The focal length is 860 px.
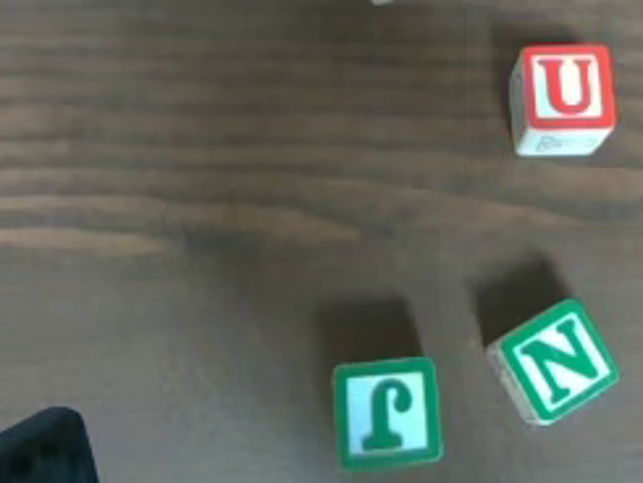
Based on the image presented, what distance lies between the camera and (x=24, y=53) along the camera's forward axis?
320mm

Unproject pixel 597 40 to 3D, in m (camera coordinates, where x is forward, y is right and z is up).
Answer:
(0.307, 0.104, 0.076)

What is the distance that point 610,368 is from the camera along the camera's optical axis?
0.839ft

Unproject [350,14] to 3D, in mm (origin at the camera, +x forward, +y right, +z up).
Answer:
(315, 11, 84)

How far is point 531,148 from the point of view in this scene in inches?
11.51

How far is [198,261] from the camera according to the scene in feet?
0.99

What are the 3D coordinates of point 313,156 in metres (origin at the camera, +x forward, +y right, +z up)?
(0.306, -0.002, 0.030)

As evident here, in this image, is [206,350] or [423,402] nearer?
[423,402]

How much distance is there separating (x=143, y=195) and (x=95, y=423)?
74 mm

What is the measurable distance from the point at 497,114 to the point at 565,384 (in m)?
0.10

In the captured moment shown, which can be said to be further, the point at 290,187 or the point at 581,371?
the point at 290,187

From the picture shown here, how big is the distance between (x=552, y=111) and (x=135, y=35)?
0.15m

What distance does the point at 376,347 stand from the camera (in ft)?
0.96

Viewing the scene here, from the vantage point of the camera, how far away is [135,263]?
0.30 m

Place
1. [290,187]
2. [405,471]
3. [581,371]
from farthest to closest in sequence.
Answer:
1. [290,187]
2. [405,471]
3. [581,371]

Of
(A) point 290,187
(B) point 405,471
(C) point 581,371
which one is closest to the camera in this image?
(C) point 581,371

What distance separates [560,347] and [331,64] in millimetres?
131

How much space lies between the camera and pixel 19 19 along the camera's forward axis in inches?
12.72

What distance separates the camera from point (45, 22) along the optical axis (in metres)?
0.32

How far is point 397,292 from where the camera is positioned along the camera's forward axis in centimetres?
29.5

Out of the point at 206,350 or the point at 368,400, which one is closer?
the point at 368,400

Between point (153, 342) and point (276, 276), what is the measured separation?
0.04 m

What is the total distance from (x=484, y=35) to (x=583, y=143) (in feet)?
0.20
